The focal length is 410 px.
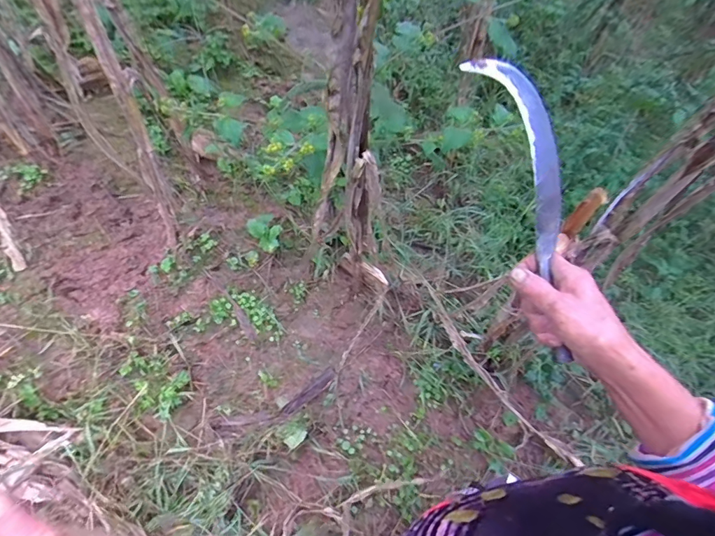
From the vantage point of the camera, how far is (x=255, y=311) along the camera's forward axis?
119.2cm

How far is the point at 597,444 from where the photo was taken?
1173 mm

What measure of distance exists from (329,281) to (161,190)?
514 millimetres

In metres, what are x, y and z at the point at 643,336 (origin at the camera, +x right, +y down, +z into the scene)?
(0.933, 0.224, 1.333)

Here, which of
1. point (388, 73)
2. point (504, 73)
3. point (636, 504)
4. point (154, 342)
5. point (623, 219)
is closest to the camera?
point (636, 504)

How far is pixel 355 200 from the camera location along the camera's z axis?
87.8cm

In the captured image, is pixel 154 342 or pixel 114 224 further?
pixel 114 224

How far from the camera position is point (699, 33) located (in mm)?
1862

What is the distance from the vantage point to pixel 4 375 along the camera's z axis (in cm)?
97.5

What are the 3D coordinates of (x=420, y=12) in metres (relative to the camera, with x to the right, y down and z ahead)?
(0.264, -1.075, 1.726)

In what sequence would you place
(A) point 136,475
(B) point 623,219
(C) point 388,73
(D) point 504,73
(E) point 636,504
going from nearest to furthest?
(E) point 636,504 < (D) point 504,73 < (B) point 623,219 < (A) point 136,475 < (C) point 388,73

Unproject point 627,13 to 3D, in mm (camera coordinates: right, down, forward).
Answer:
(1116, -1053, 1695)

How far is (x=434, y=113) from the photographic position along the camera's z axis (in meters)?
1.754

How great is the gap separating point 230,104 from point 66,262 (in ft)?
2.083

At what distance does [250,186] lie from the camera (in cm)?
133.7

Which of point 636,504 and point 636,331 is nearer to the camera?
point 636,504

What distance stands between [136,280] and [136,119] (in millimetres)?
485

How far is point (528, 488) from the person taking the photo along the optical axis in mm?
306

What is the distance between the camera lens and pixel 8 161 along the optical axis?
120.9 centimetres

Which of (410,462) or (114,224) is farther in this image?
(114,224)

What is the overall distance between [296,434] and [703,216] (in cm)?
137.2

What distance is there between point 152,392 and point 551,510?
982 mm

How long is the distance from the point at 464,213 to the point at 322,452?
89.3 cm
